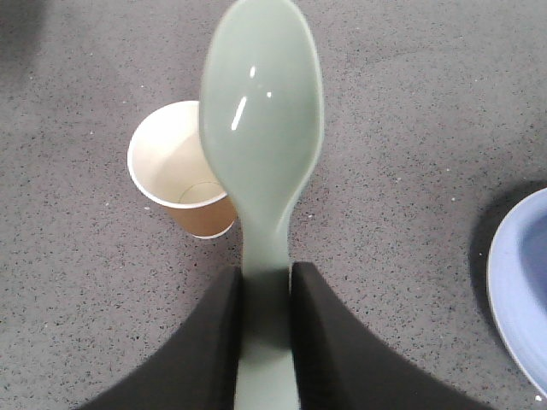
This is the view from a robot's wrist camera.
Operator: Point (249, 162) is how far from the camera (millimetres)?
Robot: 132
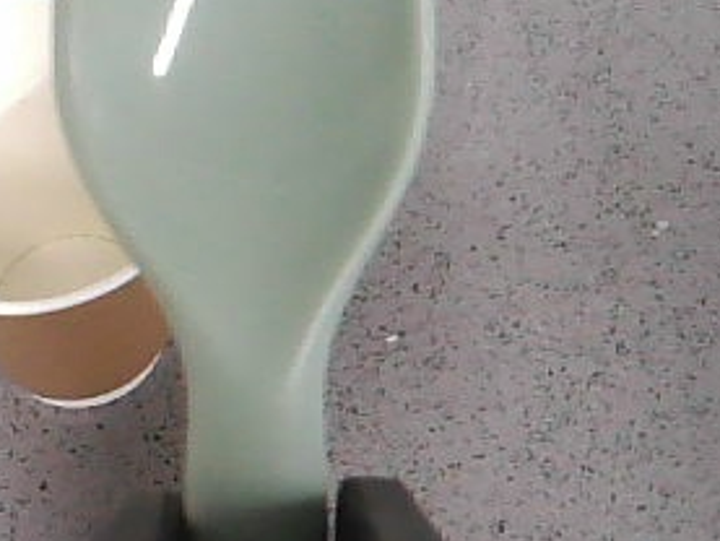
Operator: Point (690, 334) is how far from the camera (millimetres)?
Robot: 436
